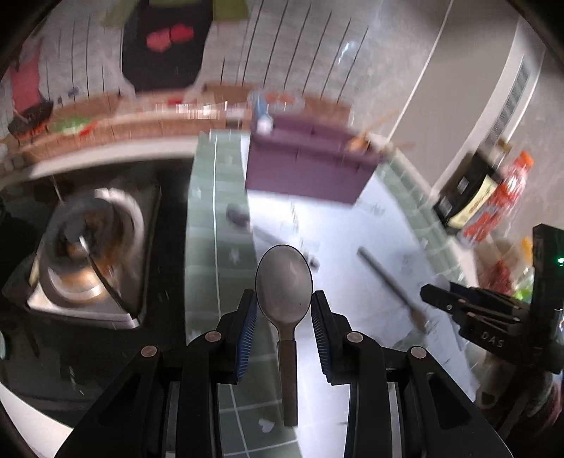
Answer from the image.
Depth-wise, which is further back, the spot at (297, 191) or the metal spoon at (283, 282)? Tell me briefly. The spot at (297, 191), by depth.
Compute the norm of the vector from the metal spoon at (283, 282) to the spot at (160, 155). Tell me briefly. It comes to 0.335 m.
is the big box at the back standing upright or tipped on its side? it's standing upright.
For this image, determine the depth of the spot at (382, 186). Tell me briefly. Approximately 0.422 m.
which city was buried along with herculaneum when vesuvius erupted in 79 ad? pompeii
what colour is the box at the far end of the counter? it's a dark purple.
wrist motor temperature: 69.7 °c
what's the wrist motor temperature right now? 69.7 °c
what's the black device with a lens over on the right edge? it's a camera.
